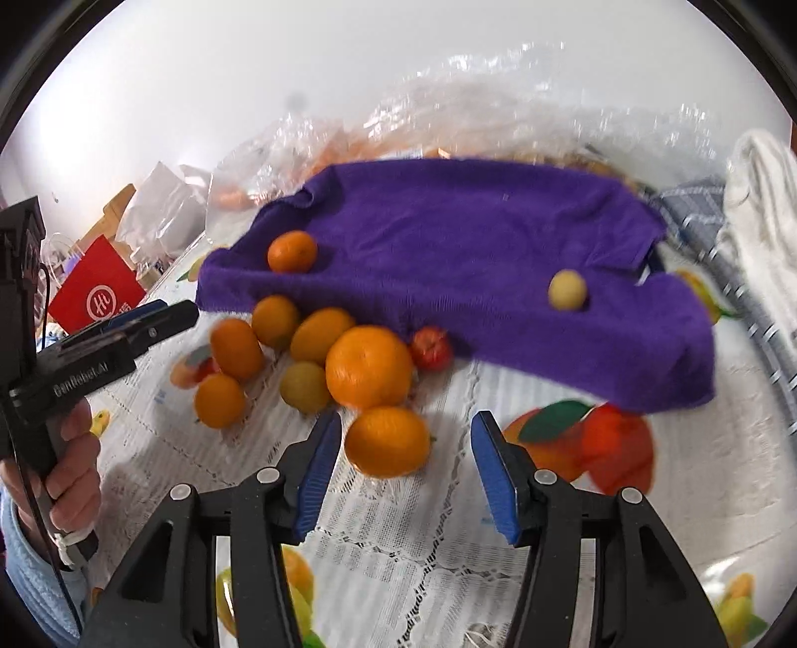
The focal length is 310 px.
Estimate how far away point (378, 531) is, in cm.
11.4
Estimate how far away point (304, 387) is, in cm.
14.8
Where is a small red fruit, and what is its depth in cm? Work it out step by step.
Location: (432, 347)
Edge pixels: (423, 328), (439, 371)
Apparent size = √((439 − 423)² + (371 − 328)²) = 46 px
True size ≈ 2.3 cm
Distance = focal length × true size / apparent size = 310 × 2.3 / 46 = 15.5 cm
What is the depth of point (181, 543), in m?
0.043
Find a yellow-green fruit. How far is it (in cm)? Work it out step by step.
Location: (305, 388)
Edge pixels: (296, 362), (311, 414)
Apparent size = √((311 − 296)² + (414 − 362)²) = 54 px
True size ≈ 2.8 cm
Distance = focal length × true size / apparent size = 310 × 2.8 / 54 = 16.1 cm
